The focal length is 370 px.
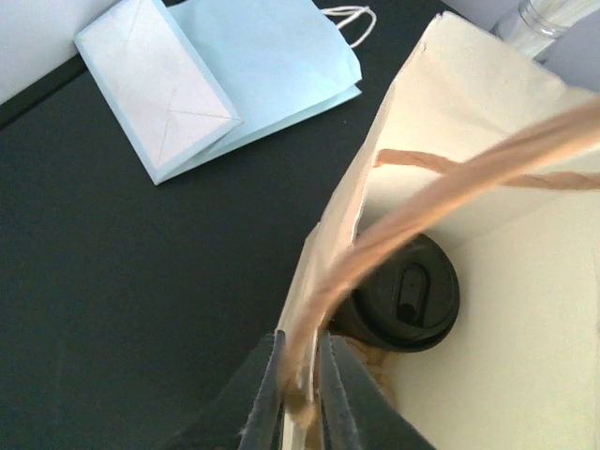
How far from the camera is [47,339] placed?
0.310 metres

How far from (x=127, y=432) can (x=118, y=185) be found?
22.4 centimetres

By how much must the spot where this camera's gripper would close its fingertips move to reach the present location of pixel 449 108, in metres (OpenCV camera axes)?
(0.062, -0.083, 0.059)

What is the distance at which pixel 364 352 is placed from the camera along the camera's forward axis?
0.309 m

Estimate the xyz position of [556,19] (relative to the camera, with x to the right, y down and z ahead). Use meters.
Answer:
(0.266, -0.217, 0.380)

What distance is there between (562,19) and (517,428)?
0.402 metres

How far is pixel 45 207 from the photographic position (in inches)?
13.58

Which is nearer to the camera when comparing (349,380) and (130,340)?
(349,380)

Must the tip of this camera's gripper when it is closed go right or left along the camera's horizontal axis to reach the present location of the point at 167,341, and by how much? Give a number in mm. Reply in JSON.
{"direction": "left", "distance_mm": 120}

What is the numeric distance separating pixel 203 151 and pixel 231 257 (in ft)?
0.365

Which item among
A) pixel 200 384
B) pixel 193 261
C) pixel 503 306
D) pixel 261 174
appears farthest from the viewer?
pixel 261 174

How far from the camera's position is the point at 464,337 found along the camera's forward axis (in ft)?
0.810

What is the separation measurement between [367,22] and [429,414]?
48.0cm

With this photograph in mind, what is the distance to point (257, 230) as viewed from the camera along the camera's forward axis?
0.377 m

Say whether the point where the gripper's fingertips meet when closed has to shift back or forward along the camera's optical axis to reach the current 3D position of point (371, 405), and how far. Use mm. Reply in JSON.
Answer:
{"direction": "back", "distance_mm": 37}

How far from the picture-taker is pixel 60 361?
1.006 ft

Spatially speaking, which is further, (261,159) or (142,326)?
(261,159)

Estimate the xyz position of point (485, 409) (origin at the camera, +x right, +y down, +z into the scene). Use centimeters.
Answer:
(10.8, 10.6, 21.3)

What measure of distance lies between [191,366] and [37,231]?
189 millimetres

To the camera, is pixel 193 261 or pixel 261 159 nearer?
pixel 193 261

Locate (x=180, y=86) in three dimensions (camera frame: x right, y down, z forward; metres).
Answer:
(-0.124, -0.144, 0.376)

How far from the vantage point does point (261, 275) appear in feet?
1.188

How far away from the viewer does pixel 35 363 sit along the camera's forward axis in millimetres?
303

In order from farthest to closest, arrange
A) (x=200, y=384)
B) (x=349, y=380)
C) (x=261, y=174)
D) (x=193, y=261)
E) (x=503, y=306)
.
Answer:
(x=261, y=174) → (x=193, y=261) → (x=200, y=384) → (x=503, y=306) → (x=349, y=380)

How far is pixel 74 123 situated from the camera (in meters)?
0.378

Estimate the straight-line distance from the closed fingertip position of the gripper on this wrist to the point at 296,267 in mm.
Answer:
276

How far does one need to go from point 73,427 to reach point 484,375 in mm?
312
